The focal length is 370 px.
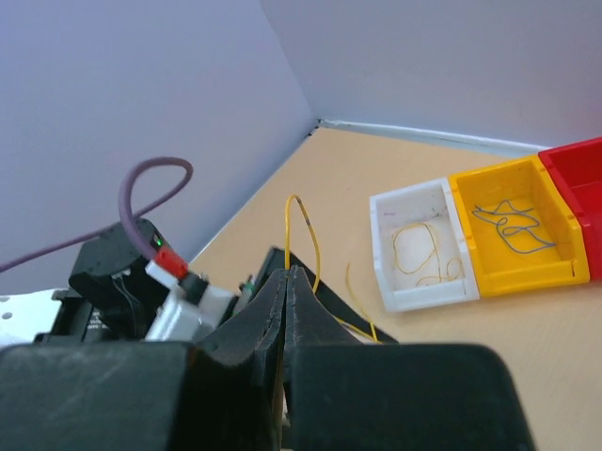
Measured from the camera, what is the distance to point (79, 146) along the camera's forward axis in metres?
0.645

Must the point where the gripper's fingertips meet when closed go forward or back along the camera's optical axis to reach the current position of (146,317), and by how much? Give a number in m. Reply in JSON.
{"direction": "forward", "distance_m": 0.133}

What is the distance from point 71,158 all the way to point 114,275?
19.58 inches

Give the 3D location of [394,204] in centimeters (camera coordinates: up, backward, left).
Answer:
(3.7, -58.7, -14.5)

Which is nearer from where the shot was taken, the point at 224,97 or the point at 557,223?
the point at 557,223

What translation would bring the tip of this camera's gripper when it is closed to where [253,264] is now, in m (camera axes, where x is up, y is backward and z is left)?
(-0.051, -0.568, 0.090)

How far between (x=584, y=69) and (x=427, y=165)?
267 millimetres

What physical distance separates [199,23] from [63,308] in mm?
616

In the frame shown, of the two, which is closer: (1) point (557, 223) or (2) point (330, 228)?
(1) point (557, 223)

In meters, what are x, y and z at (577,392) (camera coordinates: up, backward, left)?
(-0.173, -0.387, -0.289)

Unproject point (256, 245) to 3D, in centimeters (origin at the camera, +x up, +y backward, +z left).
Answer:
(-3.5, -74.9, 9.3)

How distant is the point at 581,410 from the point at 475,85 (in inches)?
19.02

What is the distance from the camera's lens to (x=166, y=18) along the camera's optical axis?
0.676 meters

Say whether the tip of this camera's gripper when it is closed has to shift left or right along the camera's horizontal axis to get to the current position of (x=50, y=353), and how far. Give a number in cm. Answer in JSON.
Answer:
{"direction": "left", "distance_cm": 1.8}

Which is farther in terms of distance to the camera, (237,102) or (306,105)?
(306,105)

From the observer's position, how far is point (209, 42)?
741 millimetres

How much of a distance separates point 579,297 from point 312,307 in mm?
481

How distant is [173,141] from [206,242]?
0.247 metres

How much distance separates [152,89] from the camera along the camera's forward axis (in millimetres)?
698

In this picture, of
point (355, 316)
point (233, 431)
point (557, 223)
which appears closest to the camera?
point (233, 431)

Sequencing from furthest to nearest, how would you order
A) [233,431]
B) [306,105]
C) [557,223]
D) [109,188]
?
[306,105] → [109,188] → [557,223] → [233,431]

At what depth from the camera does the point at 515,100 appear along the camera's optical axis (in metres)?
0.582

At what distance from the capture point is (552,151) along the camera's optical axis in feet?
1.623

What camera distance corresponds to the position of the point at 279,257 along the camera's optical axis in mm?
263

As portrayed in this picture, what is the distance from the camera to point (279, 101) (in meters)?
0.896

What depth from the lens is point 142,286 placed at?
0.269 metres

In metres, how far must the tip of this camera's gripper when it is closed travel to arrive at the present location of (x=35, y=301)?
0.288
